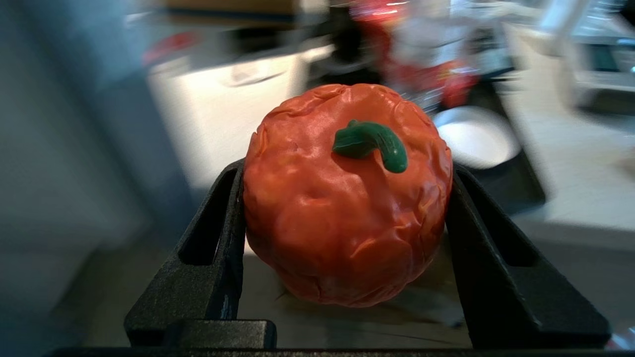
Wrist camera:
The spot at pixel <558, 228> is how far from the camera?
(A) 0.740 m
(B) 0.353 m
B

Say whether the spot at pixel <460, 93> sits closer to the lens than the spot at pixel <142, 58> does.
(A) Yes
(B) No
B

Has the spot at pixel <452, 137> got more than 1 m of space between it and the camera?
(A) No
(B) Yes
A

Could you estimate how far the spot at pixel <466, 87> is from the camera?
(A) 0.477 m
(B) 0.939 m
A

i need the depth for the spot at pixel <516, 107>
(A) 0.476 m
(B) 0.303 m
A

